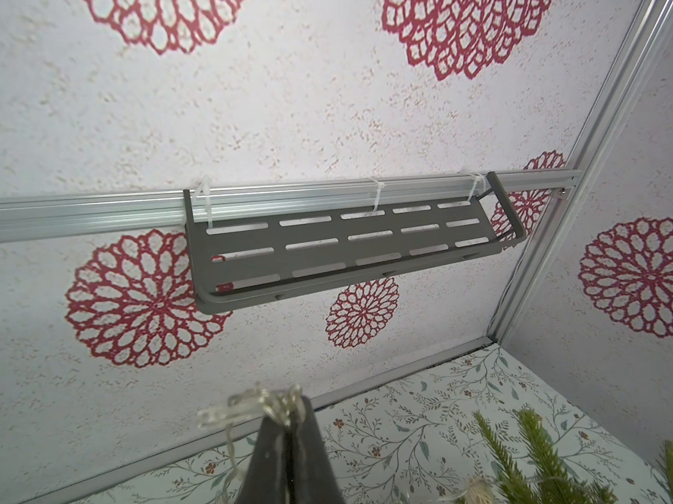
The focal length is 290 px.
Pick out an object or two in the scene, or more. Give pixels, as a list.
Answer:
- string lights (259, 402)

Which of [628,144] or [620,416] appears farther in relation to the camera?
[620,416]

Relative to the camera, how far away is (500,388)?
68.5cm

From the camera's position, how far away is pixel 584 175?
2.186 ft

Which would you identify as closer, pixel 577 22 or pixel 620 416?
pixel 577 22

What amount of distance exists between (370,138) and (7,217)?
1.349 ft

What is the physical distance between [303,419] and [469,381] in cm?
71.5

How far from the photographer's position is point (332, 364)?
0.60m

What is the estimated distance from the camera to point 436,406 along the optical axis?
0.62m

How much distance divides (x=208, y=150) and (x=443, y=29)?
0.32 m

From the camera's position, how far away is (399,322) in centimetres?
64.8

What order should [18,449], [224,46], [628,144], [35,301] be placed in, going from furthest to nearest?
[628,144] > [18,449] > [35,301] > [224,46]

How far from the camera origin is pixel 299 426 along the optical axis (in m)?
0.08

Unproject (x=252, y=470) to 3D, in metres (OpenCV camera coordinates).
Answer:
(-0.019, 0.045, 0.062)

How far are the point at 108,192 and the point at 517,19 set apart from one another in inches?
21.87

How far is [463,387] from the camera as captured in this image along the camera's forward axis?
2.207 feet

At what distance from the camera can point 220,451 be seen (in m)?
0.48

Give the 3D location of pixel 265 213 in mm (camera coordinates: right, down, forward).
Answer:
(-89, -44, 346)
